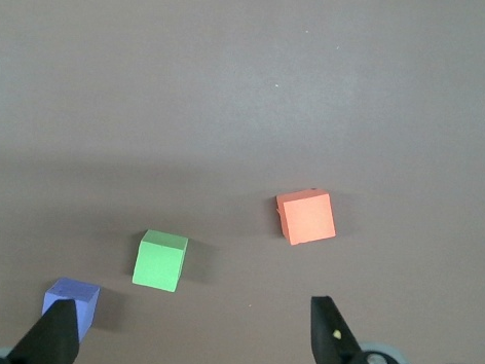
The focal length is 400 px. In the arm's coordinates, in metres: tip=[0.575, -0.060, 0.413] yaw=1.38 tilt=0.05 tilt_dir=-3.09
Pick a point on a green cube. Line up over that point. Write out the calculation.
Green cube: pixel (158, 268)
Where the gripper would land: (214, 179)
Offset right in the image ≈ -0.074 m
Offset up in the image ≈ -0.112 m
Image right, in the arm's axes = (cos(yaw), sin(yaw)) = (cos(1.38), sin(1.38)) = (0.190, 0.982)
Image up, in the arm's axes = (-sin(yaw), cos(yaw)) = (-0.982, 0.190)
Move = offset right × image right + offset up × image up = -0.074 × (0.190, 0.982) + (-0.112) × (-0.982, 0.190) = (0.096, -0.094) m
New position = tip + move = (0.575, -0.060) + (0.096, -0.094) = (0.671, -0.154) m
Distance to move = √(0.096² + (-0.094)²) = 0.134 m
Already lined up (within 0.02 m)? 0.134 ≥ 0.02, so no
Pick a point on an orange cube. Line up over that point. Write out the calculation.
Orange cube: pixel (304, 210)
Where the gripper would land: (214, 179)
Offset right in the image ≈ 0.119 m
Offset up in the image ≈ -0.035 m
Image right, in the arm's axes = (cos(yaw), sin(yaw)) = (cos(1.38), sin(1.38)) = (0.190, 0.982)
Image up, in the arm's axes = (-sin(yaw), cos(yaw)) = (-0.982, 0.190)
Move = offset right × image right + offset up × image up = 0.119 × (0.190, 0.982) + (-0.035) × (-0.982, 0.190) = (0.057, 0.110) m
New position = tip + move = (0.575, -0.060) + (0.057, 0.110) = (0.632, 0.050) m
Distance to move = √(0.057² + 0.110²) = 0.124 m
Already lined up (within 0.02 m)? 0.124 ≥ 0.02, so no
